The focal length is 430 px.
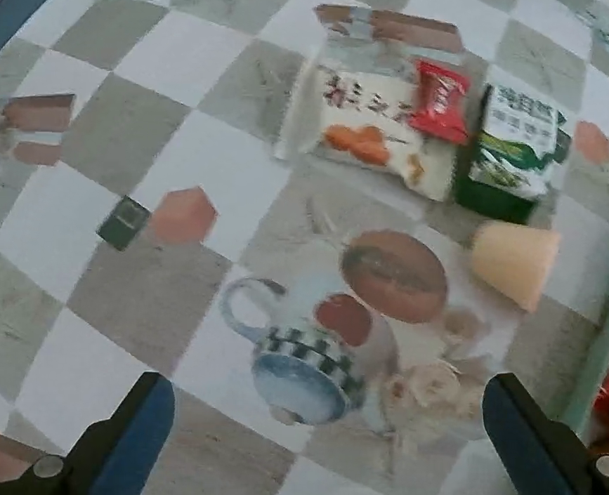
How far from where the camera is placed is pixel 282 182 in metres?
0.21

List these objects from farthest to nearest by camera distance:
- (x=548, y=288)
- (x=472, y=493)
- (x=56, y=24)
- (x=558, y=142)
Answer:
(x=56, y=24) > (x=558, y=142) > (x=548, y=288) > (x=472, y=493)

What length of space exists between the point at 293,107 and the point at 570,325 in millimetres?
181

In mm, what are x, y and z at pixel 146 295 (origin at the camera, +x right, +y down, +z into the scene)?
(-74, 22, 192)

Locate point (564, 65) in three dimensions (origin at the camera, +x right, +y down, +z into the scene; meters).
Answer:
(0.178, -0.128, 0.242)

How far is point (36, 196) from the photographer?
0.21 metres

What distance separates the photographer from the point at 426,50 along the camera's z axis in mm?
238

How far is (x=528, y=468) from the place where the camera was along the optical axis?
7.8 centimetres

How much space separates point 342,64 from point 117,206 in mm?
145

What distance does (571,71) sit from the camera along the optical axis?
0.789 feet

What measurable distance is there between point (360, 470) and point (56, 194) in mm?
206

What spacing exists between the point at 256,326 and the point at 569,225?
17.4 centimetres

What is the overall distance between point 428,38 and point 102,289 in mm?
236

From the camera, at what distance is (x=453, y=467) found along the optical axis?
17.1 centimetres

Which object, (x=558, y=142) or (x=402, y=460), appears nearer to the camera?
(x=402, y=460)

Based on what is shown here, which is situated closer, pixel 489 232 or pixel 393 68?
pixel 489 232

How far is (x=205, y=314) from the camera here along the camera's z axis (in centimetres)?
19.0

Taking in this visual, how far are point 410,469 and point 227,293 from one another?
0.12 meters

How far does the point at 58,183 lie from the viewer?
0.21 m

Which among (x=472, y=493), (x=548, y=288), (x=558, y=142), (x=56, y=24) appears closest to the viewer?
(x=472, y=493)

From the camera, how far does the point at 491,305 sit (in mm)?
194

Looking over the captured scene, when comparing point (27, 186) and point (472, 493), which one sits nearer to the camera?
point (472, 493)

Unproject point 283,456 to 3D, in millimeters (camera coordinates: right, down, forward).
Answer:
(-10, 90, 172)
